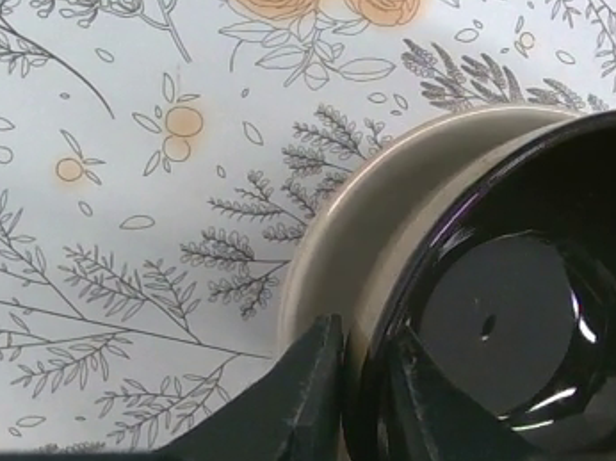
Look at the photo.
To be in line with the beige bowl at (340, 251), the fingertips should slide 5 mm to the left.
Depth-wise, along the approach, the beige bowl at (340, 251) lies in front of the fingers by 20 mm.
